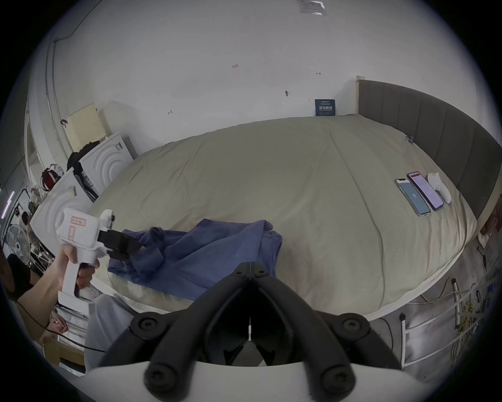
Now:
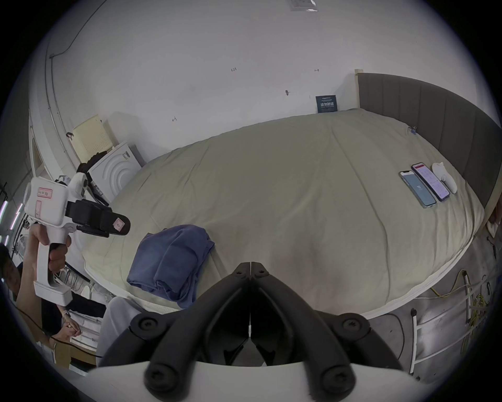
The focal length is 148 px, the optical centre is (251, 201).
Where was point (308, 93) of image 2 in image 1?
[308, 95]
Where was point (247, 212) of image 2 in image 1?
[242, 211]
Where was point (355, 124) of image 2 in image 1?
[353, 130]
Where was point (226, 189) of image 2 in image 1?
[221, 186]
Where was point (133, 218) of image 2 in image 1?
[122, 211]
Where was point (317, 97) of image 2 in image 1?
[316, 100]
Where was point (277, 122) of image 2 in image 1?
[275, 123]
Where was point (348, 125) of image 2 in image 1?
[346, 130]
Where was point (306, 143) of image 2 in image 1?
[304, 145]
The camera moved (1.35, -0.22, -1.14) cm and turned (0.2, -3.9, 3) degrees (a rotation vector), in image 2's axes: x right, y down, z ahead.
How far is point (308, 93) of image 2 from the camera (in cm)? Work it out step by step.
In image 1: (308, 95)
Lens distortion: too large to triangulate
Depth ~ 89.2 cm
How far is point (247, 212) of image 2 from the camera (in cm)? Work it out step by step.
In image 1: (242, 211)
Lens distortion: small
Without the rotation = (242, 211) rotated by (-0.2, 3.9, -3) degrees = (253, 212)
Shift in x = 253 - 247 = 6 px, too small to triangulate
Depth ~ 36.5 cm
